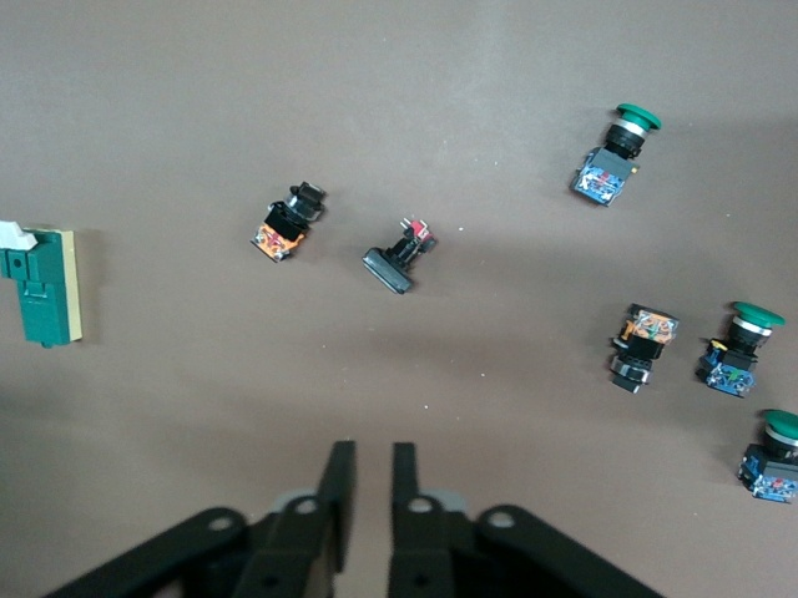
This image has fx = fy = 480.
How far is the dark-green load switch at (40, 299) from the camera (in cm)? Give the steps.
True span: about 12.5 cm
Opposite edges: (34, 229), (45, 347)
Span in the image = sqrt((45 - 34)^2 + (347 - 229)^2) = 119 px
Depth = focal length * true span / span in the image = 480 * 12.5 / 119 = 50.4 cm
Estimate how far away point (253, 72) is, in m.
0.444
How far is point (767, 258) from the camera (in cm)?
41.8
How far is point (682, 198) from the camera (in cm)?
41.7
